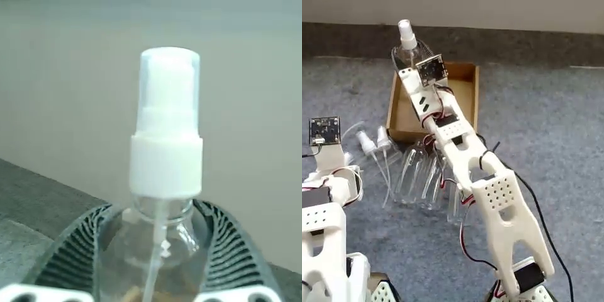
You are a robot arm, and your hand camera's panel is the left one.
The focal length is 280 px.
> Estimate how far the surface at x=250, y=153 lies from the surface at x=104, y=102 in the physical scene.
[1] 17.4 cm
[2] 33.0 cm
1
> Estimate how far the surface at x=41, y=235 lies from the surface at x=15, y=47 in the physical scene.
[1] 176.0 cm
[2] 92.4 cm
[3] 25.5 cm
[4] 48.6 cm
3
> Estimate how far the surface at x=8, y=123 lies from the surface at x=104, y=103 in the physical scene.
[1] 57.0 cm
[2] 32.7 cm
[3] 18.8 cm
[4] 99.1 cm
3
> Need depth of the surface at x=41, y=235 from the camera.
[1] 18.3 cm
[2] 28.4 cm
2
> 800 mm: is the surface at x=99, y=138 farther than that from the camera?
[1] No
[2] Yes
1
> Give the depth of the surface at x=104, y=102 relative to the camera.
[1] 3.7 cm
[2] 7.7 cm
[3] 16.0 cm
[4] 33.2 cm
4
